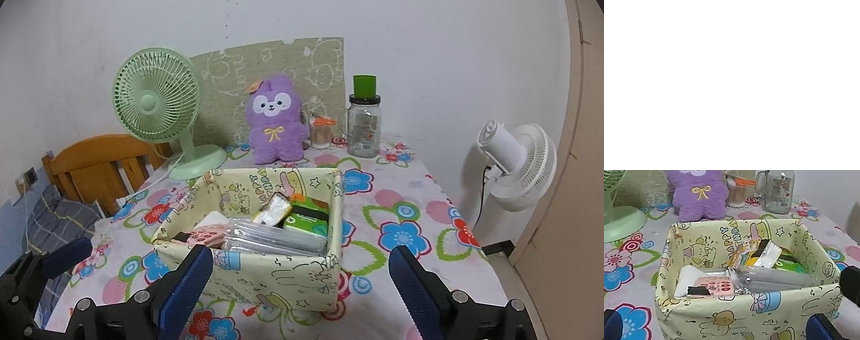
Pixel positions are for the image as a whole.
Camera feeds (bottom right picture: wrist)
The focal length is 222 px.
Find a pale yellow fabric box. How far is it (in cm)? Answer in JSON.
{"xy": [746, 321], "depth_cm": 19.8}
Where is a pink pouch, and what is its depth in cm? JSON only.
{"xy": [714, 285], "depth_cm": 21.1}
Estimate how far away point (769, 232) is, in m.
0.319
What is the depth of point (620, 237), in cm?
47.0
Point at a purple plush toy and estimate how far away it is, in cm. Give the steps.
Pixel: (698, 181)
Edge pixels: (671, 186), (724, 175)
Apparent size = √((724 - 671)² + (186 - 175)²) = 54 px
True size ≈ 13.2 cm
Depth = focal length × true size / apparent size = 222 × 13.2 / 54 = 54.3 cm
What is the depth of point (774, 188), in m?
0.530
